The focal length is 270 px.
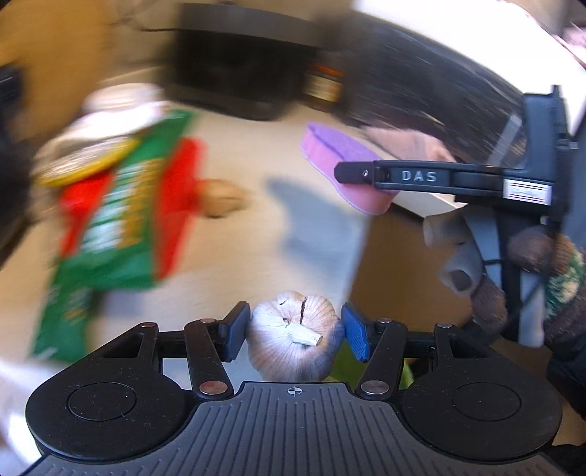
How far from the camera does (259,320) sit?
126 mm

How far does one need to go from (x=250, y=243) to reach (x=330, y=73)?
20.36 inches

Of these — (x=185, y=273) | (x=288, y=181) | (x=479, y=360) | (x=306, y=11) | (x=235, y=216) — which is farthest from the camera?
(x=306, y=11)

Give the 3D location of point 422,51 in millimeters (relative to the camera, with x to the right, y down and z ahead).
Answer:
(250, -376, 394)

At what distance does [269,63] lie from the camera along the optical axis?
0.399 m

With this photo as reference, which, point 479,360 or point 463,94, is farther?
point 463,94

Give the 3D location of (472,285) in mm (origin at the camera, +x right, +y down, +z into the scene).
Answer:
(117, 28, 150)

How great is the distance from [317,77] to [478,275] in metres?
0.586

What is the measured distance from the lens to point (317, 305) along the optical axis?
0.431ft

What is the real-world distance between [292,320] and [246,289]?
0.317 ft

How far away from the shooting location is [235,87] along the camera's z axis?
0.427 m

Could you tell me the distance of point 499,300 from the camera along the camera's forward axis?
0.440 ft

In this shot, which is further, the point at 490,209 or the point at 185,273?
the point at 185,273

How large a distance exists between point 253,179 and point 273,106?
0.226 m

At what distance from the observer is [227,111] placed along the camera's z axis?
48.0 centimetres

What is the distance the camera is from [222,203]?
25.5 centimetres

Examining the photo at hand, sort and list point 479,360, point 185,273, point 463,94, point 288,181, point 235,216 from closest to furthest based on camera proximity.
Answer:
1. point 479,360
2. point 185,273
3. point 235,216
4. point 288,181
5. point 463,94

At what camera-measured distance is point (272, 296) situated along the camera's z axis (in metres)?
0.215

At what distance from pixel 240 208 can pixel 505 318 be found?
25.8 centimetres

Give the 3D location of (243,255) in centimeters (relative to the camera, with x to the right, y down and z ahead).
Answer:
(-4.5, 1.1, 23.8)

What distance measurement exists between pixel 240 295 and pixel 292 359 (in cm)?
10.4

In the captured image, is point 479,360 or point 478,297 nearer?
point 479,360

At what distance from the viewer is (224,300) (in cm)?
20.2
